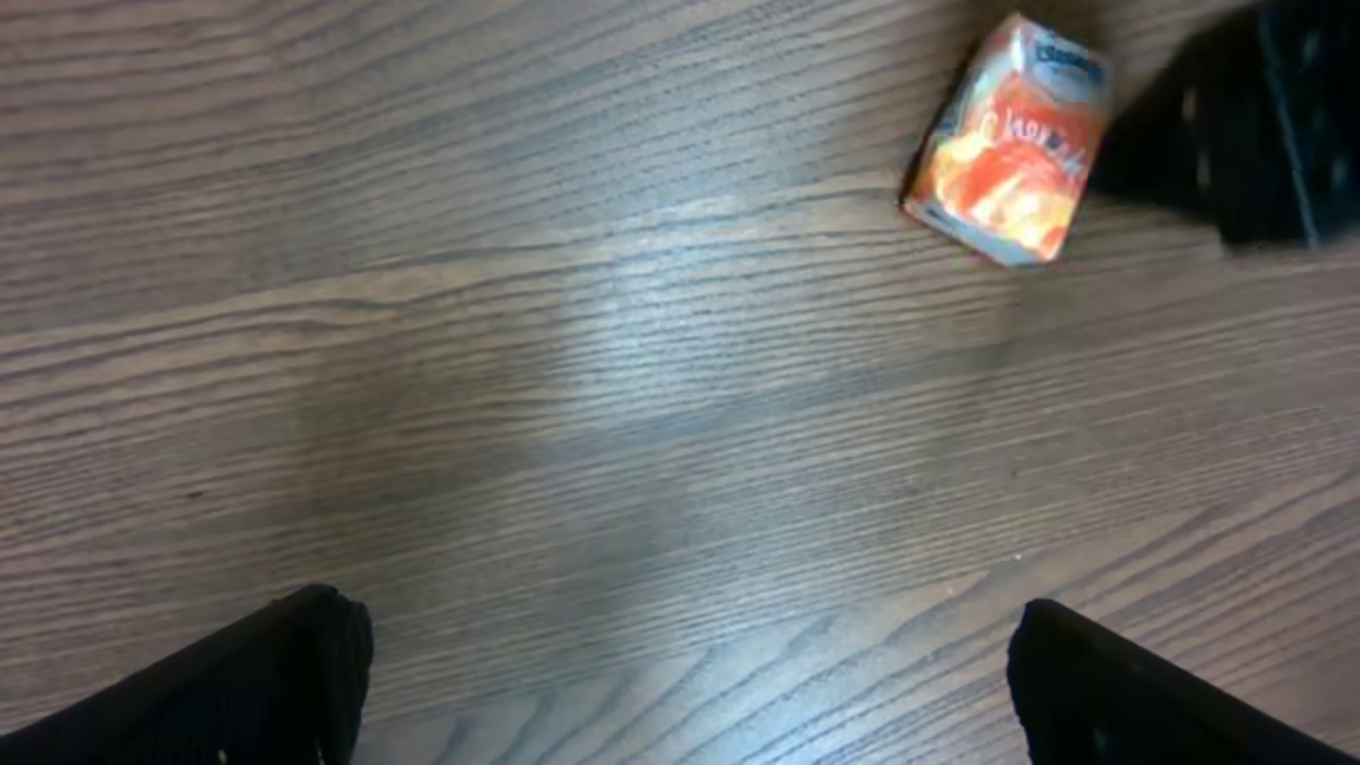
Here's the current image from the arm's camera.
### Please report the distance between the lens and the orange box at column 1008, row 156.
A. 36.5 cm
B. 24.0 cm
B. 24.0 cm

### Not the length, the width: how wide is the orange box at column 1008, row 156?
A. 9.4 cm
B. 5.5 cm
B. 5.5 cm

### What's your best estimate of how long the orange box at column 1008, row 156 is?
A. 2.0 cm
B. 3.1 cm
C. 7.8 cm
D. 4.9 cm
C. 7.8 cm

